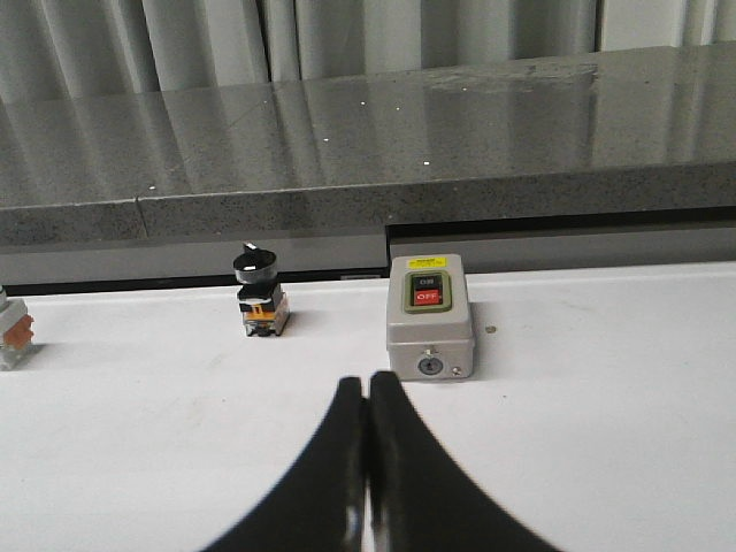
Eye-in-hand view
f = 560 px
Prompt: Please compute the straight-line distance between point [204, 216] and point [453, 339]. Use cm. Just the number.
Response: 26.6

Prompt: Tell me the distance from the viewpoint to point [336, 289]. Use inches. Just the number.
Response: 20.8

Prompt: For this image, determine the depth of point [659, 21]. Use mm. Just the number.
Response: 967

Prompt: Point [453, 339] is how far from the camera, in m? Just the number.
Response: 0.375

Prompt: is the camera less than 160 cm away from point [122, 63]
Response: Yes

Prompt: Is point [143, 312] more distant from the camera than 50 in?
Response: No

